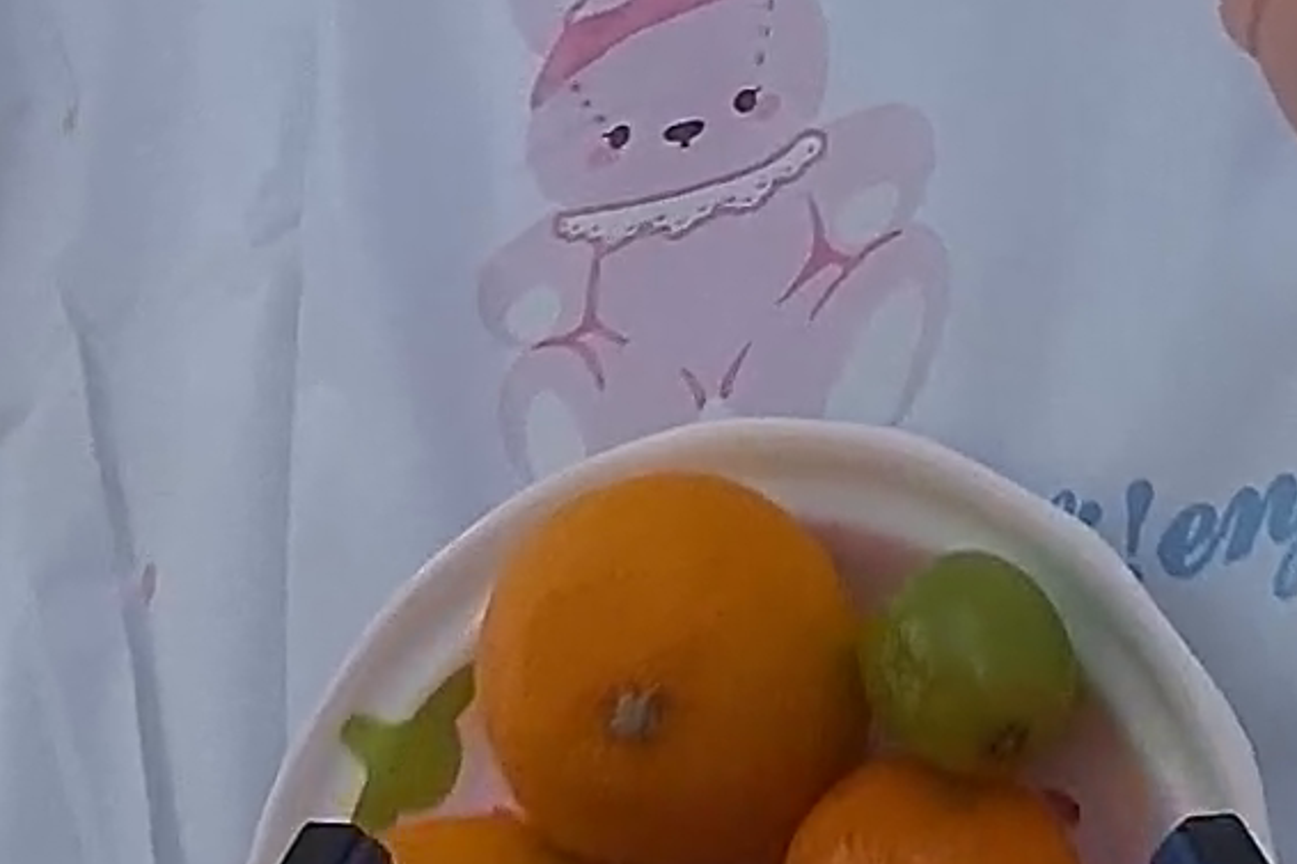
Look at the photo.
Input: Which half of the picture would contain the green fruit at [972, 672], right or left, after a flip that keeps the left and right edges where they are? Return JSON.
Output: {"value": "right"}
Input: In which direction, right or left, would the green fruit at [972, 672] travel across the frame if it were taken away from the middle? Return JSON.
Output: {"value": "right"}
